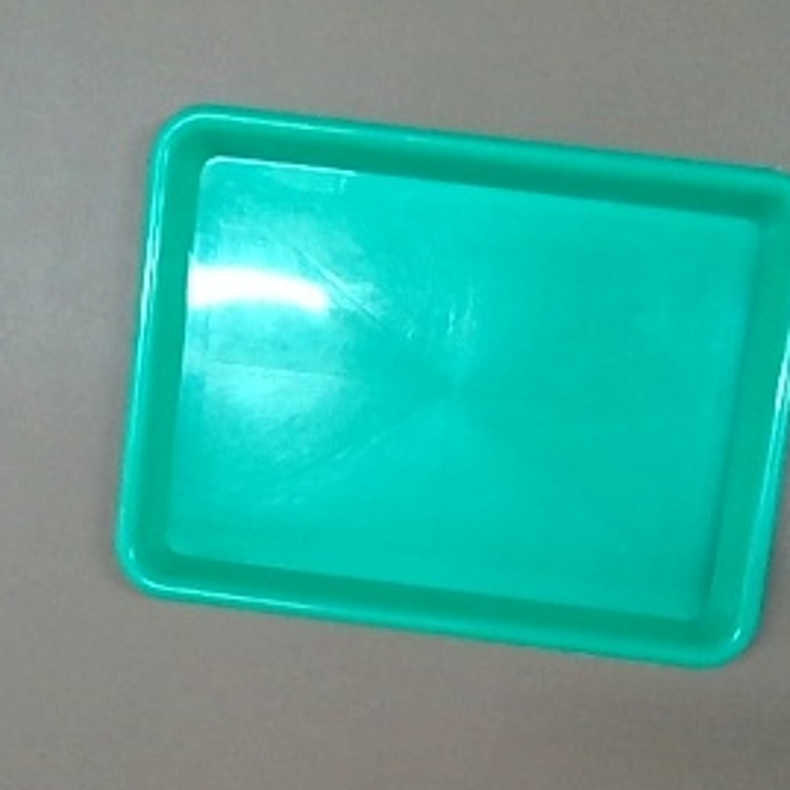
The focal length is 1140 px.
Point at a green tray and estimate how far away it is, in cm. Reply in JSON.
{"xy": [468, 389], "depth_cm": 60.4}
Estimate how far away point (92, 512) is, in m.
0.620
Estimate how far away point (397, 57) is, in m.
0.583
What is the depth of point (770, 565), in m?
0.608
